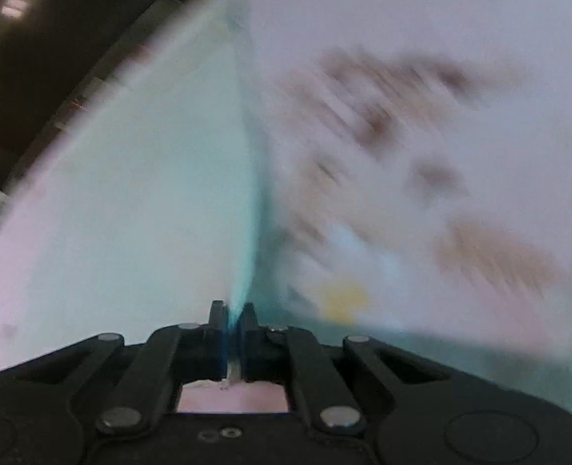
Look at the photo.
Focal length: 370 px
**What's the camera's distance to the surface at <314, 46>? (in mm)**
278 mm

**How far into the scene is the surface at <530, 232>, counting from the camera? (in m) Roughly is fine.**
0.12 m

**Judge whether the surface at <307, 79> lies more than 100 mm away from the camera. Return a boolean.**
True

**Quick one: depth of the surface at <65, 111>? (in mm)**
1159 mm

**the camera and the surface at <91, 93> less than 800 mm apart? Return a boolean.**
False

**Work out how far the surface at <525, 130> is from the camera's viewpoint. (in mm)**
133 mm

